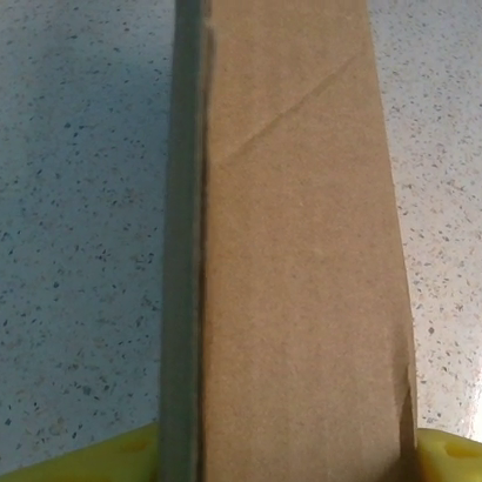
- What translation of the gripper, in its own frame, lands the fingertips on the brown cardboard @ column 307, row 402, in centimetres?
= right 0.2 / up 1.9 / back 0.8
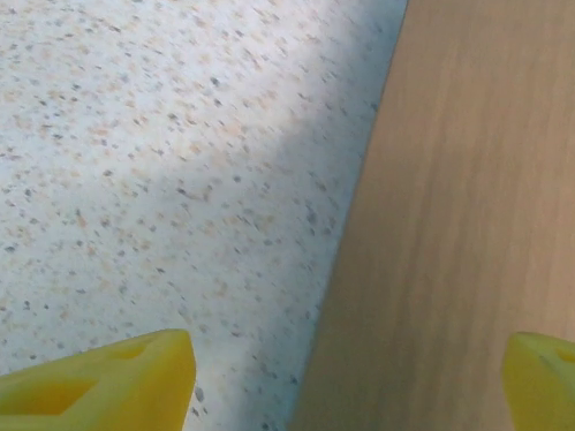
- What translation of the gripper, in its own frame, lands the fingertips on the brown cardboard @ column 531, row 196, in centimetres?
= right 6.1 / up 0.3 / forward 6.5
